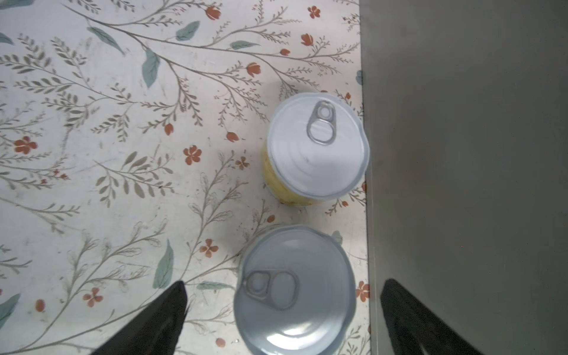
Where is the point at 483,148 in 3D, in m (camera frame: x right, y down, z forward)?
(0.104, -0.014, 0.104)

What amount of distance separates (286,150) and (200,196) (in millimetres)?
92

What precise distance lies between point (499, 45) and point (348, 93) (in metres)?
0.13

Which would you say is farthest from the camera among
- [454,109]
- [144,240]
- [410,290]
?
[144,240]

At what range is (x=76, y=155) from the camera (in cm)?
16.7

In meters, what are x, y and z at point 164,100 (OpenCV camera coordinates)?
(-0.114, -0.069, 0.188)

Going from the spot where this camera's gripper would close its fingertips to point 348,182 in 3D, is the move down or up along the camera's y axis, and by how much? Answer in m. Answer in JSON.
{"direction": "up", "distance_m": 0.048}

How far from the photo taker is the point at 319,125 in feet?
0.47

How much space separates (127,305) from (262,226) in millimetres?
117

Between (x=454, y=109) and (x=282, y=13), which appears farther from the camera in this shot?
(x=282, y=13)

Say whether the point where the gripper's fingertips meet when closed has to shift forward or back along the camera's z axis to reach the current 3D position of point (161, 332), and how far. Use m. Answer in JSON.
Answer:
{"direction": "back", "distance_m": 0.018}

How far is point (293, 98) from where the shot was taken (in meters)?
0.14

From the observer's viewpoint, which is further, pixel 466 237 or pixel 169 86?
pixel 169 86

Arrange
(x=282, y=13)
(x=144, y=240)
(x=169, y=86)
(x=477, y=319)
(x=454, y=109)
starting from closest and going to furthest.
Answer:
(x=477, y=319) → (x=454, y=109) → (x=144, y=240) → (x=169, y=86) → (x=282, y=13)

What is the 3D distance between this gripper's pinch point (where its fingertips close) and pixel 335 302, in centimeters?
4.7

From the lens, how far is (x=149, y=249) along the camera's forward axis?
0.534 ft

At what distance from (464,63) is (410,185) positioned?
0.08 m

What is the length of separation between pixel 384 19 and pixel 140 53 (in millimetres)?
242

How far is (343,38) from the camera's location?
9.44 inches

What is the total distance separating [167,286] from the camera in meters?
0.16

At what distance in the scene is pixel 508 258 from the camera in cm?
9.1

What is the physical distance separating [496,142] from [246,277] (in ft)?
0.48

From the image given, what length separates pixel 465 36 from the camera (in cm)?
11.8

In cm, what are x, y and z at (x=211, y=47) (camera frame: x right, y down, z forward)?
(-7.5, -12.7, 20.7)

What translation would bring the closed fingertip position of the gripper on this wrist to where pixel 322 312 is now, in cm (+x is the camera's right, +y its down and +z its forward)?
(2.3, 2.5, 2.6)

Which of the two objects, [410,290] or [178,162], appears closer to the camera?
[410,290]

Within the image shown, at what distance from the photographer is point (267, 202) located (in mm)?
187
